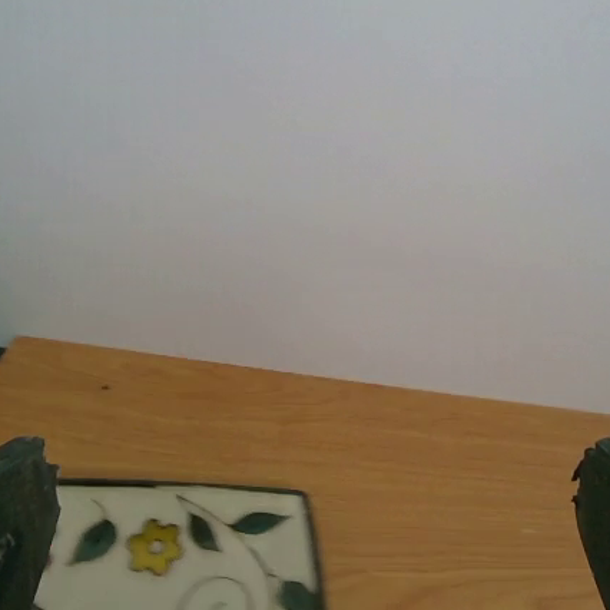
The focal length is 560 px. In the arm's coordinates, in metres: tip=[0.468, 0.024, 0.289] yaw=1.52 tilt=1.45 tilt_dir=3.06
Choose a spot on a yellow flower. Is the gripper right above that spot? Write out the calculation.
Yellow flower: pixel (156, 547)
Going straight down, the gripper lands: below the image
Error right in the image ≈ -0.051 m
Error up in the image ≈ 0.141 m
Image right, in the arm's axes = (cos(yaw), sin(yaw)) = (cos(1.52), sin(1.52)) = (0.051, 0.999)
Image up, in the arm's axes = (-sin(yaw), cos(yaw)) = (-0.999, 0.051)
Move = error right × image right + error up × image up = -0.051 × (0.051, 0.999) + 0.141 × (-0.999, 0.051) = (-0.143, -0.044) m
New position = tip + move = (0.468, 0.024) + (-0.143, -0.044) = (0.325, -0.020) m
Length of the move = √((-0.143)² + (-0.044)²) = 0.150 m
Lined up (within 0.02 m)? 0.150 ≥ 0.02, so no
